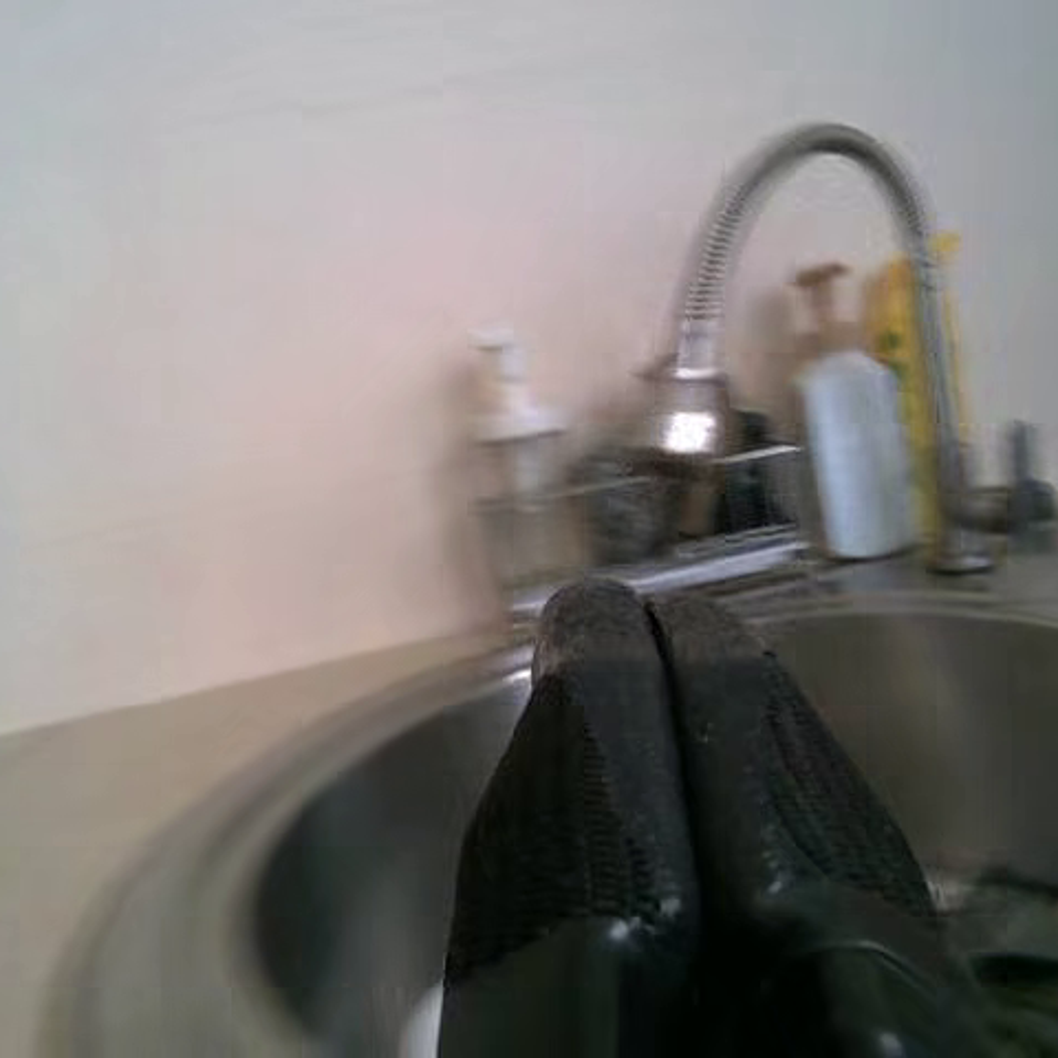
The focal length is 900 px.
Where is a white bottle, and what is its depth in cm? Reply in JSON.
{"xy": [851, 406], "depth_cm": 55.7}
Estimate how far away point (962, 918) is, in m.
0.442
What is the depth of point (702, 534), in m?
0.559
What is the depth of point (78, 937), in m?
0.303
